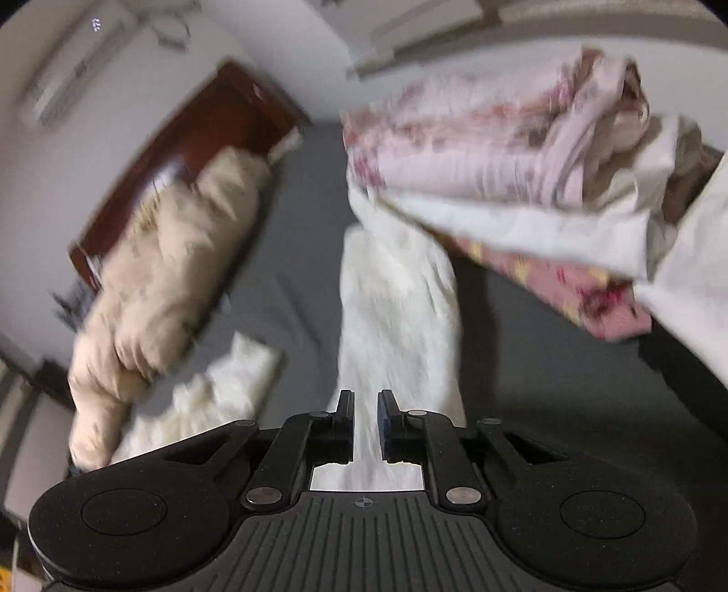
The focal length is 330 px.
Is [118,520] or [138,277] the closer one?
[118,520]

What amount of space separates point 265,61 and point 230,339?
1458 millimetres

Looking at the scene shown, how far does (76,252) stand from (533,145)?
225.5 cm

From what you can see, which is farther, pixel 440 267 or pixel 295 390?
pixel 295 390

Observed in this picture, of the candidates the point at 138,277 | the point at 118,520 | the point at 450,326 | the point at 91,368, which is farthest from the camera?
the point at 138,277

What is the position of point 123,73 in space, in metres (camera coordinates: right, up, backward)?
(-1.317, 1.337, -1.165)

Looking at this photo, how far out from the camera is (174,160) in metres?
1.47

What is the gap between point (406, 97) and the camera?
0.802 ft

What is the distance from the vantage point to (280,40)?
33.72 inches

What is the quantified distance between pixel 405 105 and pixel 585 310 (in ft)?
0.66

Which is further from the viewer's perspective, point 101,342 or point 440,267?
point 101,342

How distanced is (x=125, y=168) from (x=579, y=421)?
2078mm

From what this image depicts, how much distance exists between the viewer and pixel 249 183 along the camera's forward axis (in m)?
0.92

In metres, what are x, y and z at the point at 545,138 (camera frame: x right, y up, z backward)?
(0.086, 0.082, -0.126)

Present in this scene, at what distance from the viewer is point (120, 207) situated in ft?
4.84

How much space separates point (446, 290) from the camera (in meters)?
0.24

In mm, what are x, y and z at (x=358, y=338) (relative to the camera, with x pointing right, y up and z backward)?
(-2, -20, -287)

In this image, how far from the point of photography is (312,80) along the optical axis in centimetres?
101.0

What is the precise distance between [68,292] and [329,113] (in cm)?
196.2

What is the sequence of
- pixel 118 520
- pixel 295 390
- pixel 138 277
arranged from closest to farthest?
1. pixel 118 520
2. pixel 295 390
3. pixel 138 277

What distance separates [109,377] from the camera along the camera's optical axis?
25.10 inches

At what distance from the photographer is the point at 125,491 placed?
0.161 ft

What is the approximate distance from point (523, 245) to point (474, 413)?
10.7cm
